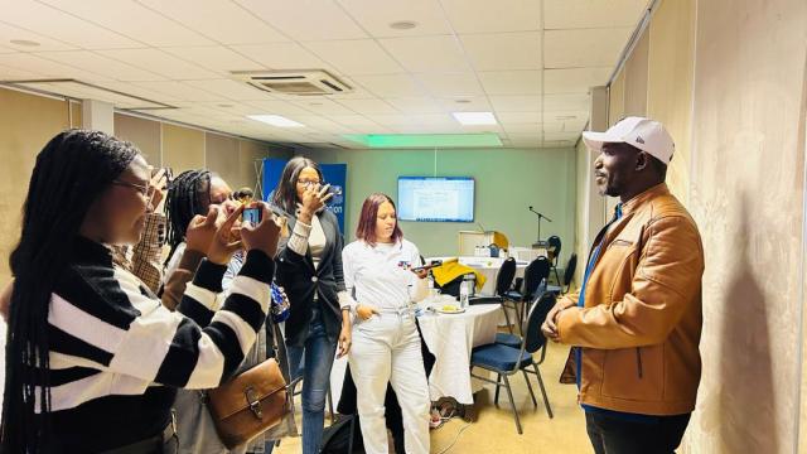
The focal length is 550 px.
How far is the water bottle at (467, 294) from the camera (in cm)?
387.7
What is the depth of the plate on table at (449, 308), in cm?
368.2
